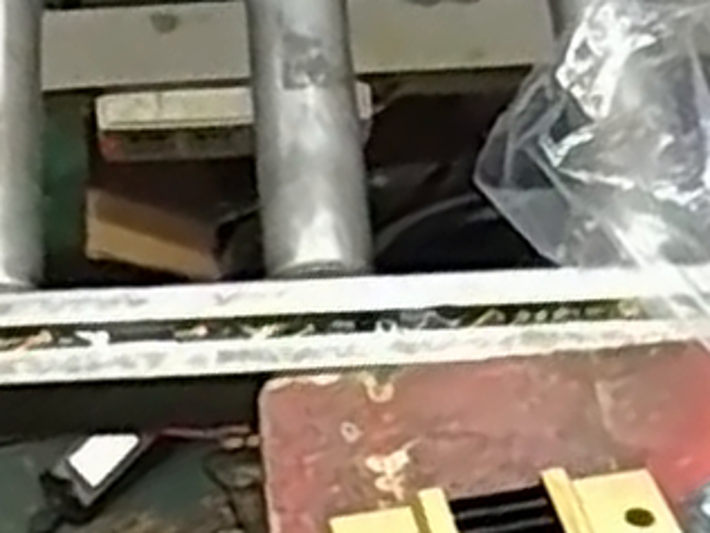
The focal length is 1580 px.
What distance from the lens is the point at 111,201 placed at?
1.087 meters

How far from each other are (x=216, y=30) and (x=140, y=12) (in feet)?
0.174

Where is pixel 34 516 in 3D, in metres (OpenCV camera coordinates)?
(-0.276, 0.215, 1.350)

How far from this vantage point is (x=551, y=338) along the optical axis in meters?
0.667

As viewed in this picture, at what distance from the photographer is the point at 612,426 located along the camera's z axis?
634 millimetres

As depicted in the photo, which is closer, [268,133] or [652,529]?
[652,529]

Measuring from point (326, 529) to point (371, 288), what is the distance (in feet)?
0.407

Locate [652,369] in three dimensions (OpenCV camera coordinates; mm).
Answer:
(118, 41, 645)

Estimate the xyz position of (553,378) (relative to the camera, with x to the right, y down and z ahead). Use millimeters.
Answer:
(79, 45, 640)

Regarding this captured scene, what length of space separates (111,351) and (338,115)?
0.158 meters

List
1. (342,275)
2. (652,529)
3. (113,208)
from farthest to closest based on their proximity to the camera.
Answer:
(113,208)
(342,275)
(652,529)

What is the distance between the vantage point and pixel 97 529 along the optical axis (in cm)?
134.2

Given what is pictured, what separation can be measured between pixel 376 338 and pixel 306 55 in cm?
14.9

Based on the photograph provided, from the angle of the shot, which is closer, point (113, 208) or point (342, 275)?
point (342, 275)

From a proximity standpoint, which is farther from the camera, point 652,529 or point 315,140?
point 315,140

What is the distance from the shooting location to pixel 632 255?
68.5 centimetres

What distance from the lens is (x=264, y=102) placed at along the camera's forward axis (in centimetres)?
73.6

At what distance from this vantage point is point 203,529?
126.9 cm

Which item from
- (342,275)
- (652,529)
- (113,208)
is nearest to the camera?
(652,529)

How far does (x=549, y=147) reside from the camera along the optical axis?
0.609 metres

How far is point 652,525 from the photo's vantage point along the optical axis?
593 mm

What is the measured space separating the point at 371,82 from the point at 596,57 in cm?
38.8

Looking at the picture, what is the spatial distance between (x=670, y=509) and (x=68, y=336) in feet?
0.827
